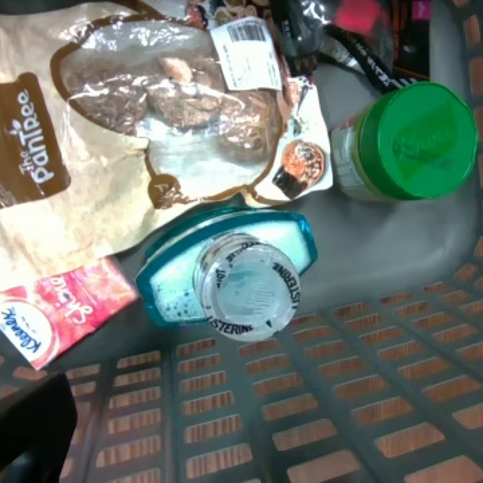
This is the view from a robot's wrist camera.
Operator: Suppose something hits the green-lidded jar on the side next to the brown snack pouch. Does the green-lidded jar move left or right in the image?
Robot: right
Operator: Turn the photo upside down with a half-turn. Is the brown snack pouch then to the right or left of the green-lidded jar?
Robot: right
Operator: Moving your eyes downward from the top of the picture, which do you hit first: the green-lidded jar or the pink packet at x=54, y=309?
Robot: the green-lidded jar
Operator: Cropping in from just one edge, from which edge, bottom or top, would the brown snack pouch survive longer than the pink packet at x=54, y=309?
Robot: bottom
